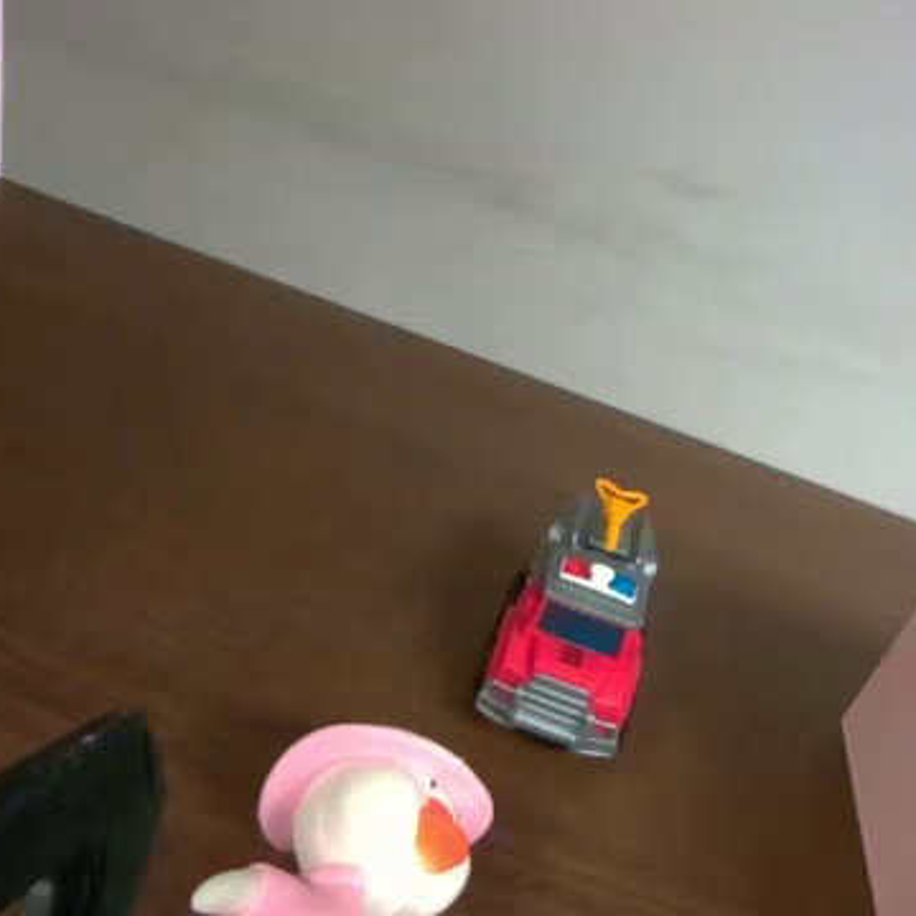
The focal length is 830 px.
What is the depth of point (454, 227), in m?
0.605
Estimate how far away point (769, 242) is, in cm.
56.6
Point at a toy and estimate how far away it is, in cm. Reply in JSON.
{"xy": [568, 647], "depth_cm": 31.2}
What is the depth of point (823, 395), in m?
0.604
